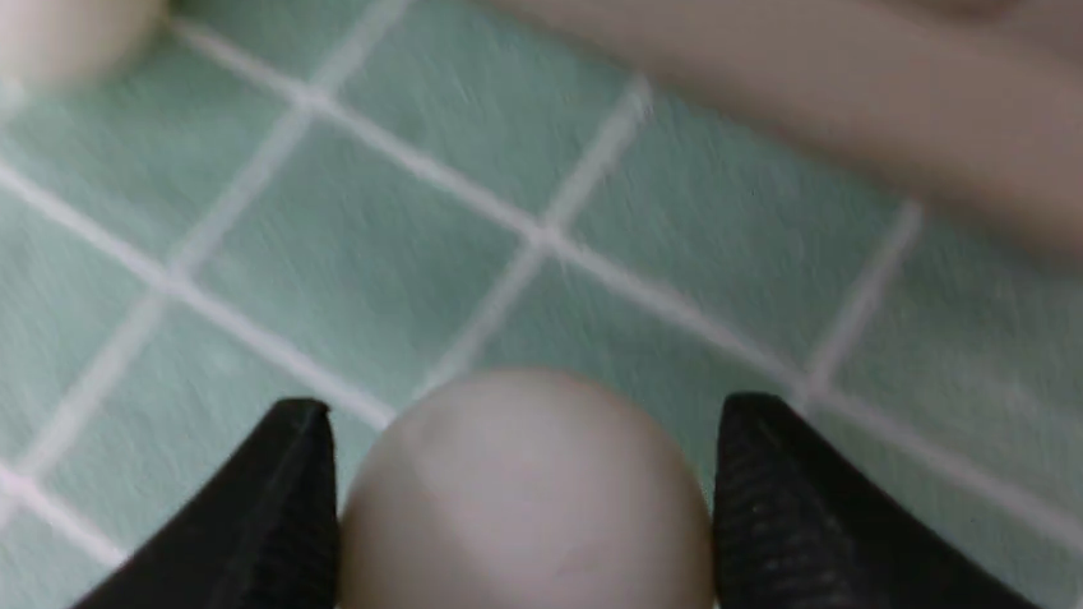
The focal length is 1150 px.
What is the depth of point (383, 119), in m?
0.21
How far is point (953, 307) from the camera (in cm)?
18.9
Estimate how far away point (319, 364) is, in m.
0.20
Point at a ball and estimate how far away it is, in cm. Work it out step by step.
Location: (526, 517)
Endpoints: (348, 497), (702, 497)
Apparent size = 702 - 348 = 354 px
Actual size ≈ 3.5 cm
Depth = focal length · actual size / apparent size = 1150 · 3.5 / 354 = 11.4 cm
